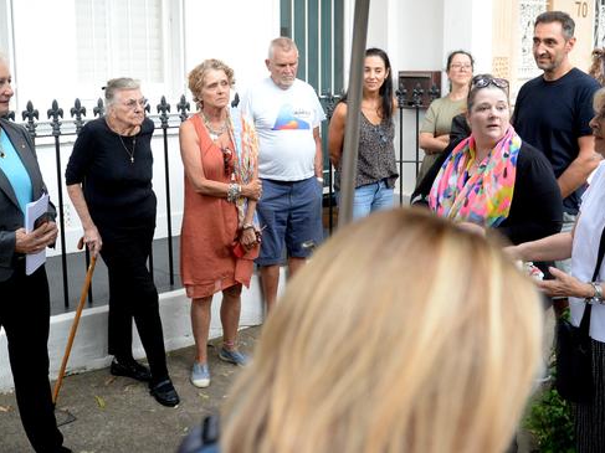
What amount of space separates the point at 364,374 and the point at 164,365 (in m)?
3.91

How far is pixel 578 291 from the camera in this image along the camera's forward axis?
2.99 m

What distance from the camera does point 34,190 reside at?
3.72 m

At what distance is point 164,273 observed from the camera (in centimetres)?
627

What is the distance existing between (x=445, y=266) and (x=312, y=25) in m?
7.59

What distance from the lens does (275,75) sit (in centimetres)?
556

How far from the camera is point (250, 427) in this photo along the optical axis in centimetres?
114

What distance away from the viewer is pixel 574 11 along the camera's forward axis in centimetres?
982

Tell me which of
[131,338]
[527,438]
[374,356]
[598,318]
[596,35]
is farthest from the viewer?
[596,35]

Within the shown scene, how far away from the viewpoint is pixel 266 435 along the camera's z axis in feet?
3.66

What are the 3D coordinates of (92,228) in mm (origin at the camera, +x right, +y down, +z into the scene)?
(-1176, 14, 4554)

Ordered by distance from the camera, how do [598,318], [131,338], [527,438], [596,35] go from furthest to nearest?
[596,35] → [131,338] → [527,438] → [598,318]

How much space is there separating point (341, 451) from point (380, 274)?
0.79ft

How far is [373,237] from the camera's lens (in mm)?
1172

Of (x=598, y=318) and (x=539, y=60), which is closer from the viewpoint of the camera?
(x=598, y=318)

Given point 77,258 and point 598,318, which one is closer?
point 598,318

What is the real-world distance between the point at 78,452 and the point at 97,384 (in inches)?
32.7

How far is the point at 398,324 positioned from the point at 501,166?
2.67 metres

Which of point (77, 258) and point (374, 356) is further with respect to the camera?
point (77, 258)

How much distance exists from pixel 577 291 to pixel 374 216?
78.6 inches

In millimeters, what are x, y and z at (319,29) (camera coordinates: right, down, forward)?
(181, -2062, 8491)

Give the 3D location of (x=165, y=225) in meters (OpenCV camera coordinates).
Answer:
(-1.22, -0.01, 7.28)

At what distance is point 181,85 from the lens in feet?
24.5
